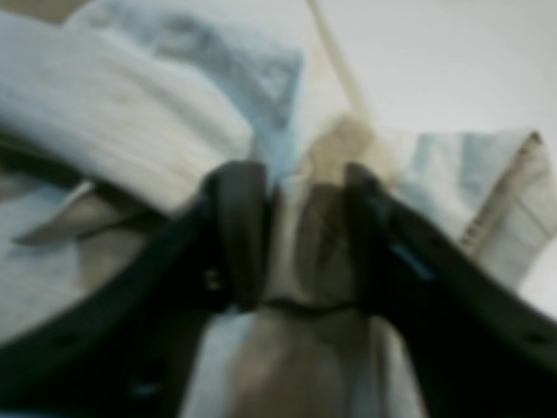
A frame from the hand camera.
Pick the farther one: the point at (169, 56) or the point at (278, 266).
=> the point at (169, 56)
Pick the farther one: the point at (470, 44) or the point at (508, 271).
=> the point at (470, 44)
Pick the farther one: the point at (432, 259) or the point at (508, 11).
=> the point at (508, 11)
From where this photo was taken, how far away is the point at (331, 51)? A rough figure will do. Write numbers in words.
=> fifteen centimetres
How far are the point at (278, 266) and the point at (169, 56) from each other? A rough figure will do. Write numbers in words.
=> eight centimetres
